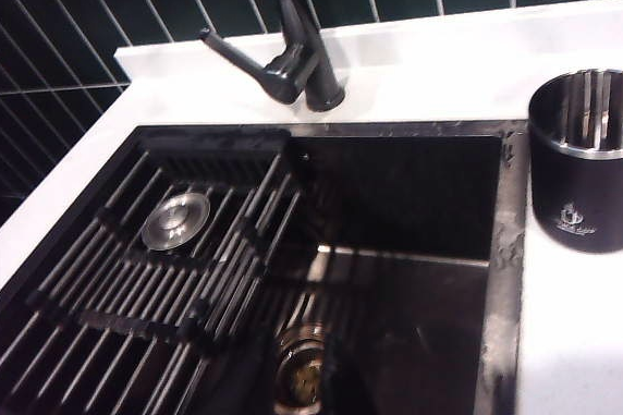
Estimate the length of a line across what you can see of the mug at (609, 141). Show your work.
Real size ≈ 12.8 cm
Opposite edges: (609, 70), (609, 251)
Size in the image = 251 − 70 = 181 px
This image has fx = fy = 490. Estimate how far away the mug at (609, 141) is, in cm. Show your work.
Distance from the camera = focal length × real size / size in the image = 490 × 12.8 / 181 = 34.7 cm
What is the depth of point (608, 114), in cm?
35.3
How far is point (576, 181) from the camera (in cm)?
31.9
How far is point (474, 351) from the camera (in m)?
0.538
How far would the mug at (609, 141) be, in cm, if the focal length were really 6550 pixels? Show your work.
Distance from the camera = focal length × real size / size in the image = 6550 × 12.8 / 181 = 463.2 cm
